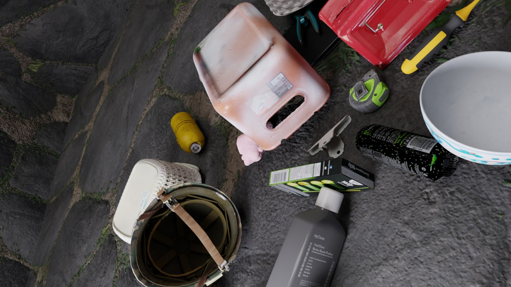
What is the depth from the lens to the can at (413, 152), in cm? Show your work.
Opposite edges: (357, 133), (457, 167)
Real size parallel to the image plane ≈ 14.5 cm
Apparent size = √((457 − 357)² + (167 − 133)²) = 106 px
Focal length ≈ 370 px
Depth = focal length × real size ÷ apparent size = 370 × 14.5 ÷ 106 = 50.6 cm
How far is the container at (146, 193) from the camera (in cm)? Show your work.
Opposite edges: (116, 234), (196, 166)
Real size parallel to the image plane ≈ 27.2 cm
Apparent size = √((196 − 116)² + (234 − 166)²) = 105 px
Depth = focal length × real size ÷ apparent size = 370 × 27.2 ÷ 105 = 95.8 cm
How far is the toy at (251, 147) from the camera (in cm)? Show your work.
Opposite edges: (236, 145), (272, 127)
Real size parallel to the image plane ≈ 8.6 cm
Apparent size = √((272 − 236)² + (145 − 127)²) = 40 px
Depth = focal length × real size ÷ apparent size = 370 × 8.6 ÷ 40 = 79.5 cm
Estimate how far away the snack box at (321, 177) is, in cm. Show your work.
Opposite edges: (269, 184), (372, 173)
Real size parallel to the image plane ≈ 16.6 cm
Apparent size = √((372 − 269)² + (184 − 173)²) = 104 px
Depth = focal length × real size ÷ apparent size = 370 × 16.6 ÷ 104 = 59.1 cm
